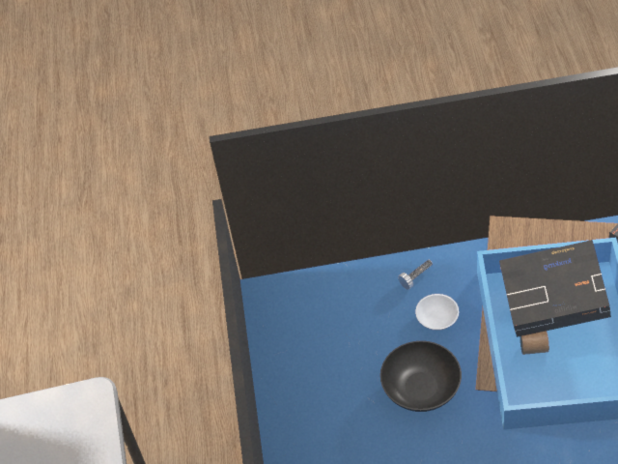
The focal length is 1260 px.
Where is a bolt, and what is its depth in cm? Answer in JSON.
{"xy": [413, 275], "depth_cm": 277.1}
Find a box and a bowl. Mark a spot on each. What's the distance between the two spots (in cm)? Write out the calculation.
Box: pixel (554, 288), depth ≈ 258.0 cm
Bowl: pixel (436, 311), depth ≈ 273.0 cm
Gap across the image ≈ 23.4 cm
Depth gap = 273.0 - 258.0 = 15.0 cm
Distance = sqrt(gap across the image^2 + depth gap^2) = sqrt(23.4^2 + 15.0^2) = 27.8 cm
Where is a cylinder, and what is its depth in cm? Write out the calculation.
Location: (535, 343)
Edge pixels: (520, 344), (548, 341)
Apparent size = sqrt((548 - 520)^2 + (344 - 341)^2) = 28 px
Physical size ≈ 5.8 cm
Distance from the camera = focal length * physical size / apparent size = 1260 * 5.8 / 28 = 261.0 cm
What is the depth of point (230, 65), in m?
4.223
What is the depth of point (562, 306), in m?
2.558
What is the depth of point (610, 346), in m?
2.630
